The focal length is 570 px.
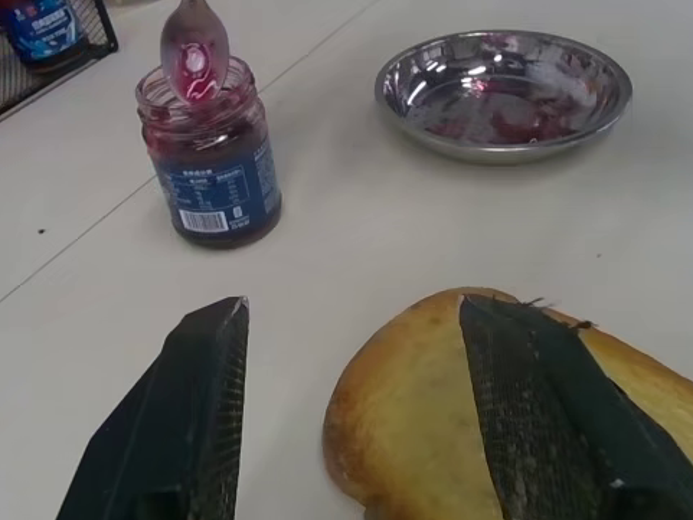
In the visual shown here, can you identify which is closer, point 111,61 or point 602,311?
point 602,311

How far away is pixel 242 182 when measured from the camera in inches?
10.12

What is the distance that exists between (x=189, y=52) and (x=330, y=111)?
15.7 cm

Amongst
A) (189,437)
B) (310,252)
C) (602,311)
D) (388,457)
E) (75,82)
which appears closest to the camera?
(189,437)

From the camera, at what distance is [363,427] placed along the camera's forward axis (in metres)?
0.187

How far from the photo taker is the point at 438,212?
29.0cm

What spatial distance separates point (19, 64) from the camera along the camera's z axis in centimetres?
46.0

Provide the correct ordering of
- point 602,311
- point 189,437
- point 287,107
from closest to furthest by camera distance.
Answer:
point 189,437
point 602,311
point 287,107

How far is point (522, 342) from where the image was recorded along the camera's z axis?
80 mm

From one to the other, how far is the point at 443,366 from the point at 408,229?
9.6 centimetres

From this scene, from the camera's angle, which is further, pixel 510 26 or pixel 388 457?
pixel 510 26

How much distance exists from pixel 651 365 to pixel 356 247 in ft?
0.435

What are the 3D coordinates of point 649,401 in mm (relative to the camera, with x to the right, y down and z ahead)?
(95, 45, 185)

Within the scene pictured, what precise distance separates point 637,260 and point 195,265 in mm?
201

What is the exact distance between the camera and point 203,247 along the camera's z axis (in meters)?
0.285

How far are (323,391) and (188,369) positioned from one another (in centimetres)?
15.2

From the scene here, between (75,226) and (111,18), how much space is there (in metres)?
0.320

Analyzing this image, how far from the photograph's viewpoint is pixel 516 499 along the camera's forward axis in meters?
0.084

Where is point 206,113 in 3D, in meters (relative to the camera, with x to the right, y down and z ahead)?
(-0.058, -0.061, 0.235)

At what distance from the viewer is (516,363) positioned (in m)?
0.082

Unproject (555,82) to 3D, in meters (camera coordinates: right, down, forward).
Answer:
(0.126, -0.108, 0.356)

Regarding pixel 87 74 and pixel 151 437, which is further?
pixel 87 74

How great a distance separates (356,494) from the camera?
0.176 meters
